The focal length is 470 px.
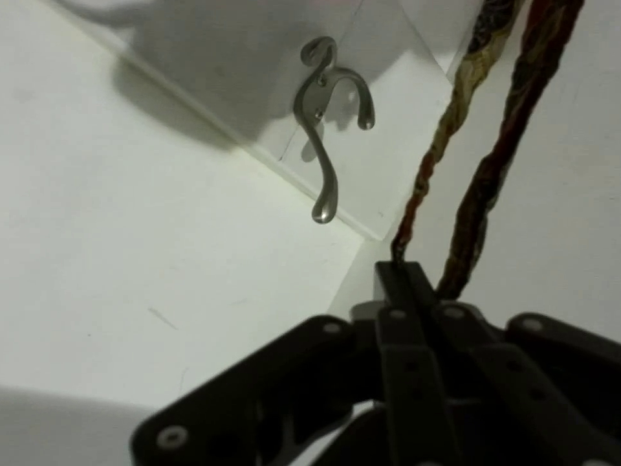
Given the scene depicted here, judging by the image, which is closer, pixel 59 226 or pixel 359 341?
pixel 359 341

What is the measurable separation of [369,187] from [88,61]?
7.59 inches

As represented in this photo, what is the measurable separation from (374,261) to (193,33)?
0.670 feet

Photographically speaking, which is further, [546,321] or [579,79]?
[579,79]

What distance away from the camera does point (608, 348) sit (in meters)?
0.11

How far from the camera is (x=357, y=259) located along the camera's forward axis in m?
0.37

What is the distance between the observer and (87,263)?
9.41 inches

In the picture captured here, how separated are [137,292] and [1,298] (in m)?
0.06

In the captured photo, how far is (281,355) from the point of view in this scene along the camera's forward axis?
108 millimetres

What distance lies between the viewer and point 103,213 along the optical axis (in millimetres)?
238

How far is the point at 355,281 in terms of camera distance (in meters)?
0.36

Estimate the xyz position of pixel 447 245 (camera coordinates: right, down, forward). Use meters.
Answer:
(0.095, 0.009, 0.328)

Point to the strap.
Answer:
(486, 178)

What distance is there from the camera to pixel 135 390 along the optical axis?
275 millimetres

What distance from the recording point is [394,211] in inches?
14.29

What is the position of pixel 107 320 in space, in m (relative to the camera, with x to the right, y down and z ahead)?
(-0.108, 0.047, 0.254)

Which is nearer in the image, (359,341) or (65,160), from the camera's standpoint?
(359,341)

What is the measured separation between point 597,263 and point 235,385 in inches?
9.89
